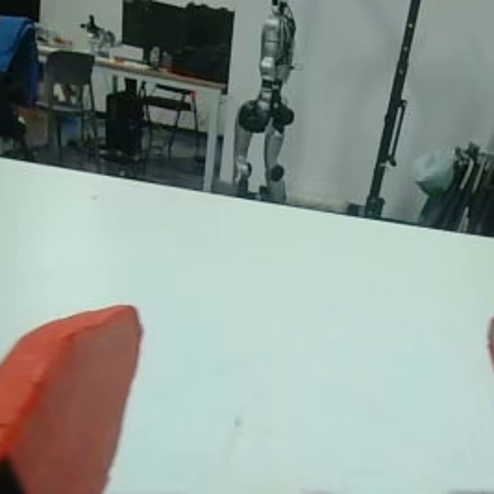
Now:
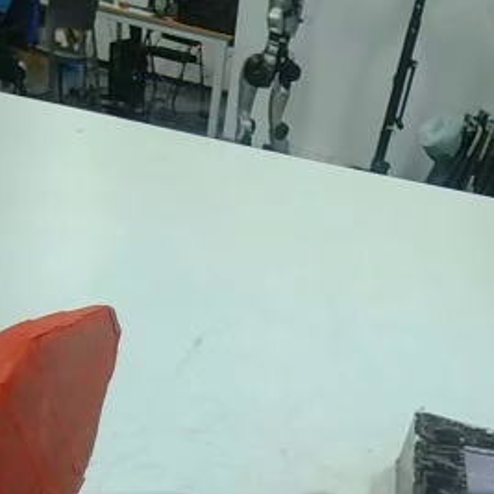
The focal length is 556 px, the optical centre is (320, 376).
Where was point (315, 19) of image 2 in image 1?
[306, 65]
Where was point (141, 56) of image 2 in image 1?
[137, 106]
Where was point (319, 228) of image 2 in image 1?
[332, 283]
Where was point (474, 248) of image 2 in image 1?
[487, 295]
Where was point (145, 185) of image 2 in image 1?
[156, 248]
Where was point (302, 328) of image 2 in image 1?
[329, 397]
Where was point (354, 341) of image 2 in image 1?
[382, 408]
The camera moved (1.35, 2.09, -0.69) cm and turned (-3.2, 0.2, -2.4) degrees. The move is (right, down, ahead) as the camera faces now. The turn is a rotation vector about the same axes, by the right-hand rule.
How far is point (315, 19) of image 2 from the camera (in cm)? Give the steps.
In image 1: (306, 65)
Lens distortion: small
Corrected for the turn = (306, 65) rotated by (3.2, -0.2, 2.4) degrees = (318, 22)
Disparity in x = 318 - 315 = 3 px, too small to triangulate
Depth by eye ≈ 262.1 cm
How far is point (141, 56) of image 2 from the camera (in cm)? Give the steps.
In image 1: (137, 106)
Lens distortion: small
Corrected for the turn = (137, 106) rotated by (3.2, -0.2, 2.4) degrees = (142, 58)
Disparity in y = 58 - 56 = 2 px, too small to triangulate
Depth by eye ≈ 300.0 cm
